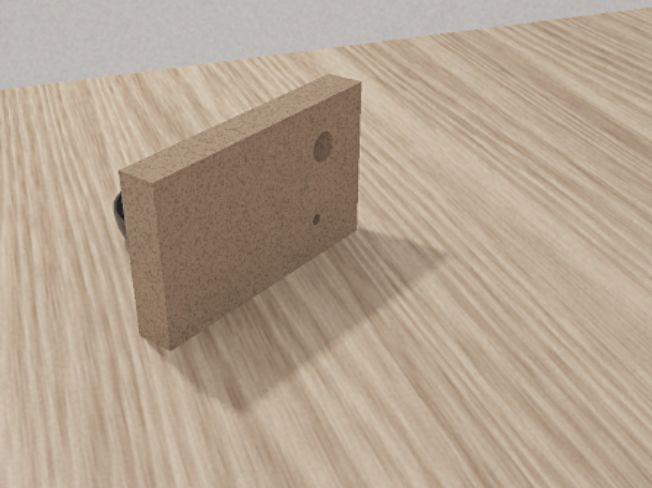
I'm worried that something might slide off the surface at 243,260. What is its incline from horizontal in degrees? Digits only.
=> 90
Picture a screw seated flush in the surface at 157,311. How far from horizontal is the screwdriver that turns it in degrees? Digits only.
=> 0
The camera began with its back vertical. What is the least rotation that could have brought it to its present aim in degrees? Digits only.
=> 29
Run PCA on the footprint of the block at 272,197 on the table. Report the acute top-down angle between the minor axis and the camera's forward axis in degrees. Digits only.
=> 53
